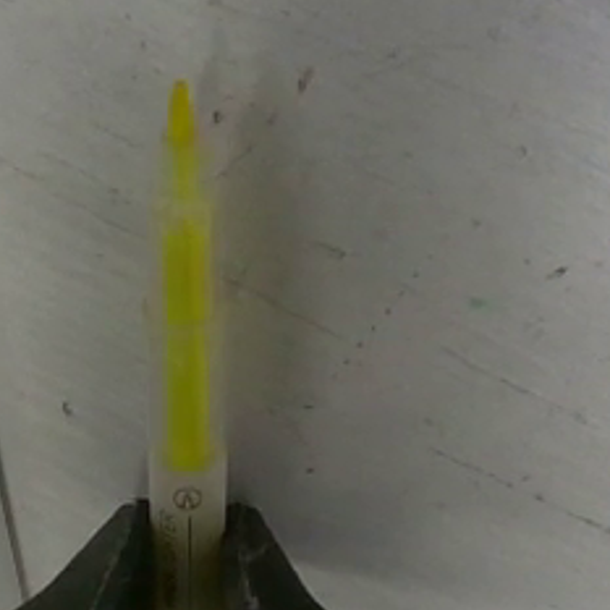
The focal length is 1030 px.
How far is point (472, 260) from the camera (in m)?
0.12
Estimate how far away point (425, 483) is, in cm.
13.6
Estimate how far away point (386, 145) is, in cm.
10.9
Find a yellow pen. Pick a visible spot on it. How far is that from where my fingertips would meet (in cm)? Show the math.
Where the fingertips would meet: pixel (187, 533), depth ≈ 14.9 cm
Yellow pen: pixel (187, 428), depth ≈ 13.3 cm
Ahead = object depth − fingertip depth = 13.3 − 14.9 = -1.6 cm
Right of the fingertips ≈ 0.1 cm
Down from the fingertips ≈ -1.5 cm
Straight-line distance = √(ahead² + right² + down²) = √((-1.6)² + 0.1² + (-1.5)²) = 2.2 cm
